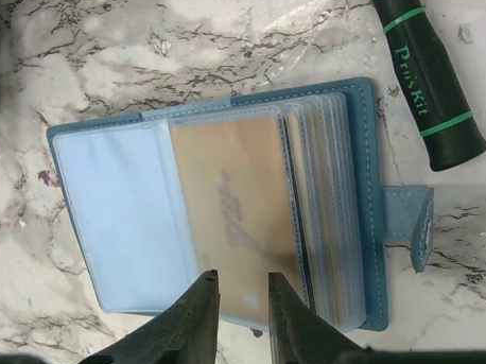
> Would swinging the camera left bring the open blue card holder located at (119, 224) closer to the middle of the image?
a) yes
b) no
a
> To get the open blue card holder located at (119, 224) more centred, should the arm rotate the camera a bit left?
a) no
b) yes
b
